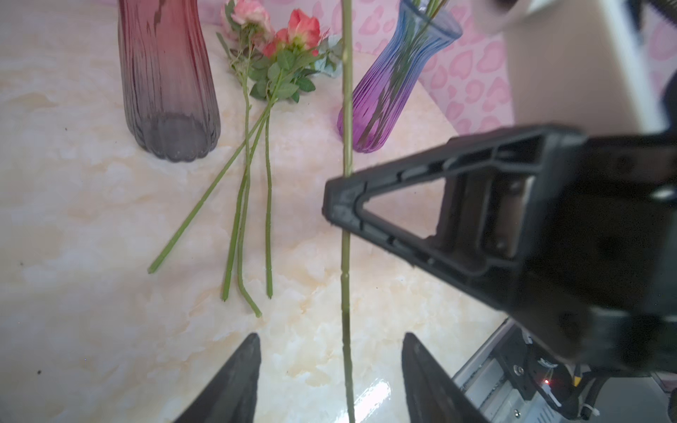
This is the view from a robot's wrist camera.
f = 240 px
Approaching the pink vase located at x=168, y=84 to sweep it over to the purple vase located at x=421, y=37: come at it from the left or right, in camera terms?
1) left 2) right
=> 1
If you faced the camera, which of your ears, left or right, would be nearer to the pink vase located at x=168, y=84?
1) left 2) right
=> 2
